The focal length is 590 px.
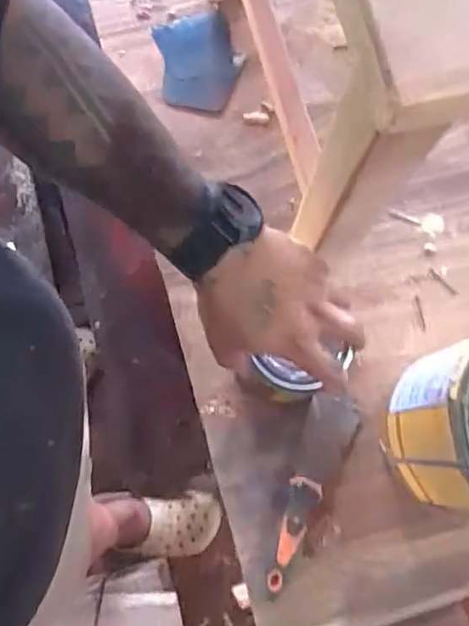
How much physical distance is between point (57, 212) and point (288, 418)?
0.800m

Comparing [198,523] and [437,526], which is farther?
[198,523]

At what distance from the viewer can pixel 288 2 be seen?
747 mm

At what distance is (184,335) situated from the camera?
0.675 m

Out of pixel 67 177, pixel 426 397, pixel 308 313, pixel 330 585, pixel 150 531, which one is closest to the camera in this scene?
pixel 67 177

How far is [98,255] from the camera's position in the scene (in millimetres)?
1236

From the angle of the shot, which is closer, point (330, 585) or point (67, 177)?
point (67, 177)

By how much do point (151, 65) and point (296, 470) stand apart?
1.672ft

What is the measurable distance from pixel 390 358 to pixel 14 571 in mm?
447

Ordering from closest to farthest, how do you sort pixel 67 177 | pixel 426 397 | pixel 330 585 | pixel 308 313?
1. pixel 67 177
2. pixel 308 313
3. pixel 426 397
4. pixel 330 585

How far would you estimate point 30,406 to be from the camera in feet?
1.251

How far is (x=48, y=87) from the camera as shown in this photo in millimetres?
356

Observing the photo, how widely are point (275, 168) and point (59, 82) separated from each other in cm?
40.1

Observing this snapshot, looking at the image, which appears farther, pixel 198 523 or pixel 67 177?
pixel 198 523

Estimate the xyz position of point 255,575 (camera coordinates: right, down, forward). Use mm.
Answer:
(16, 237, 629)

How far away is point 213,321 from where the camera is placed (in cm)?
46.4

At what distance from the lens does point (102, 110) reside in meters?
0.376

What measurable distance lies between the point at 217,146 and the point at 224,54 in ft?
0.442

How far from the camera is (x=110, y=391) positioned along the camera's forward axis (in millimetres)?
1218

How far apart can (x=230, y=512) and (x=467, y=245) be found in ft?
1.318

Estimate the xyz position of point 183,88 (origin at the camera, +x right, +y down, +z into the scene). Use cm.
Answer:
(-6.7, -29.5, 72.3)

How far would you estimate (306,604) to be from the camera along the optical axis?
0.635 metres

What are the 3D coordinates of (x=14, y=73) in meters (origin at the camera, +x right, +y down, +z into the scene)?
(-0.140, -0.152, 0.343)
